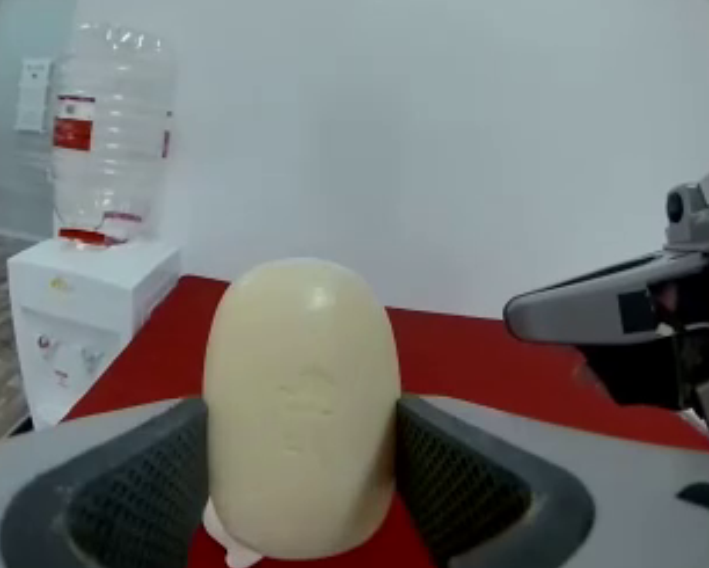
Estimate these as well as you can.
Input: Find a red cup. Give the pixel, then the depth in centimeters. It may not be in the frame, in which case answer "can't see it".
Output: can't see it
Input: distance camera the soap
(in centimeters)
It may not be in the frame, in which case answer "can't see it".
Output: Approximately 8.7 cm.
